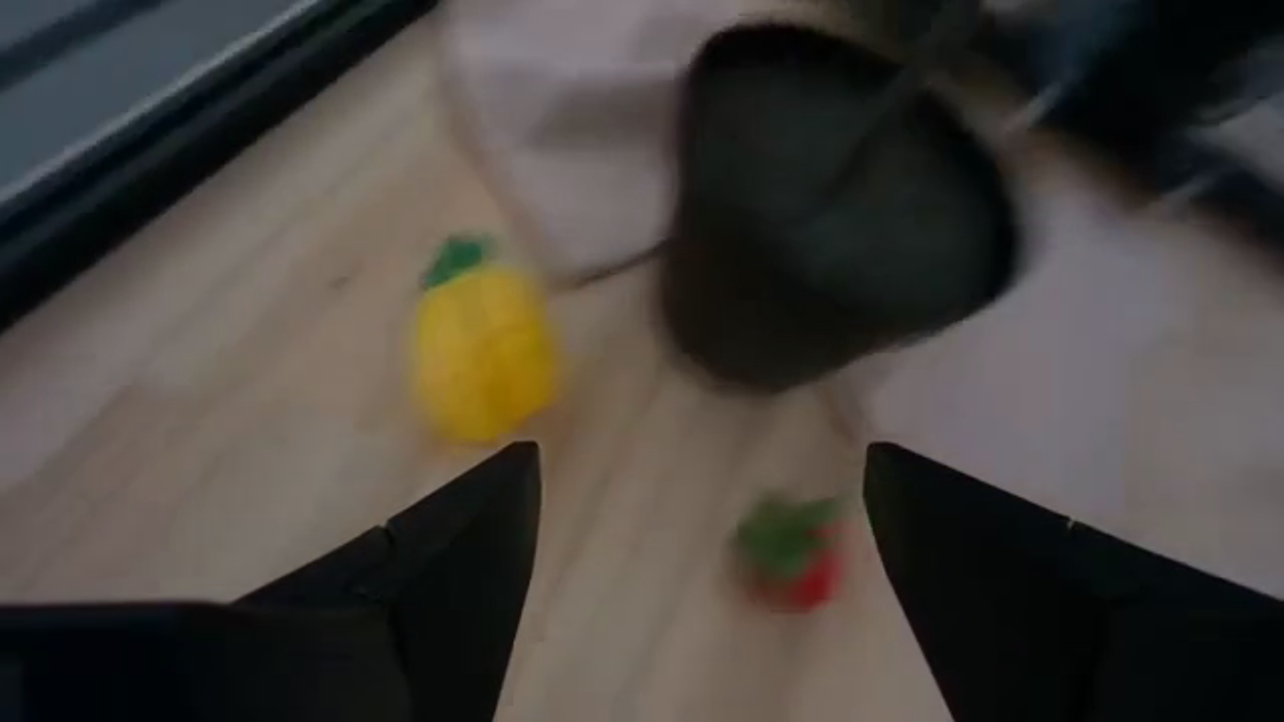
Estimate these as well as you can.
If the frame stays fixed, which way must the picture move to put the plant pot at (x=843, y=221) in the centre, right or left?
=> Left
A horizontal line sweeps down the photo from the top edge. Which of the strawberry at (x=789, y=558) or the yellow fruit at (x=482, y=351) does it touch first?
=> The yellow fruit
Splitting the photo down the middle, which half would be safe to throw away if the part of the plant pot at (x=843, y=221) is needed, right or left?
=> Left
If the camera photo were rotated 360 degrees, which side of the strawberry at (x=789, y=558) would the yellow fruit at (x=482, y=351) appear on: left or right?
=> Left
A sideways reach starts at the strawberry at (x=789, y=558) and ends at the yellow fruit at (x=482, y=351). Which image direction is that, left or right?
=> Left
